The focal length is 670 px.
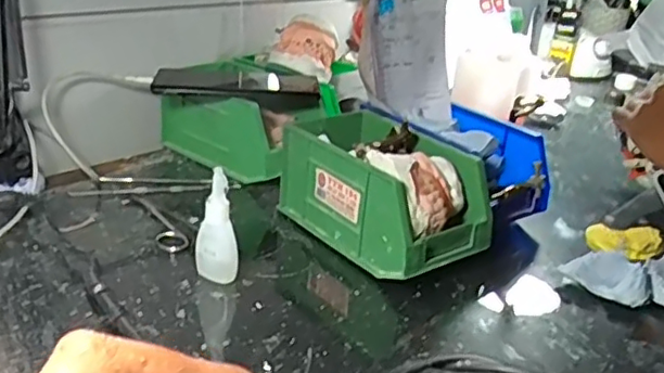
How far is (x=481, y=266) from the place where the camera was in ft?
1.784

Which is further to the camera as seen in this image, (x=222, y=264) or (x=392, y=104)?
(x=392, y=104)

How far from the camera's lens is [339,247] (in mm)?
561

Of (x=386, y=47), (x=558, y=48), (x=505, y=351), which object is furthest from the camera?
(x=558, y=48)

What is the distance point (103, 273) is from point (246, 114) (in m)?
0.217

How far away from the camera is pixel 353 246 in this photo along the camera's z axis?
1.798 feet

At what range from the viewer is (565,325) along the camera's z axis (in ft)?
1.606

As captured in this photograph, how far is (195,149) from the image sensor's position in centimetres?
70.4

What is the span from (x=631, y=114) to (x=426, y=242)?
27.5 cm

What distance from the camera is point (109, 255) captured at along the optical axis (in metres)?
0.523

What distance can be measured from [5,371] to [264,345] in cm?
15.5

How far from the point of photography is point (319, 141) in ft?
1.828

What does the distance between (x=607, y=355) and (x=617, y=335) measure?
1.32 inches

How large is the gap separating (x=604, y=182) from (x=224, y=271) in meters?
0.463

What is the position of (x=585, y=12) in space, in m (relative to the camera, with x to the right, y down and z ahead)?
(0.523, -0.360, 1.384)

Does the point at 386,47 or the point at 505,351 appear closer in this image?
the point at 505,351

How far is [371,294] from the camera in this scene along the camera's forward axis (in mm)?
506

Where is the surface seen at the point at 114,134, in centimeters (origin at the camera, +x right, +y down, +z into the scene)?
(-27.1, -6.4, 83.6)

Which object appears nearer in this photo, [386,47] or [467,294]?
[467,294]

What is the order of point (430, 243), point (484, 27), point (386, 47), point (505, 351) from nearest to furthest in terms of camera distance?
1. point (505, 351)
2. point (430, 243)
3. point (386, 47)
4. point (484, 27)

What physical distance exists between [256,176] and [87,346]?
18.93 inches

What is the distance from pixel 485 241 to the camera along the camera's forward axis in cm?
54.3

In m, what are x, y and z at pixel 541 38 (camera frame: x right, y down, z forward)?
(0.391, -0.276, 1.249)
